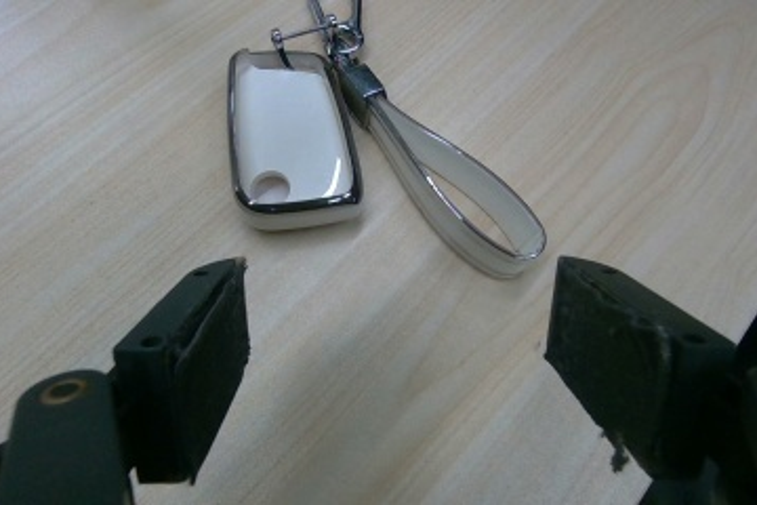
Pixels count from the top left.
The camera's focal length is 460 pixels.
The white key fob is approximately 0.04 meters in width.
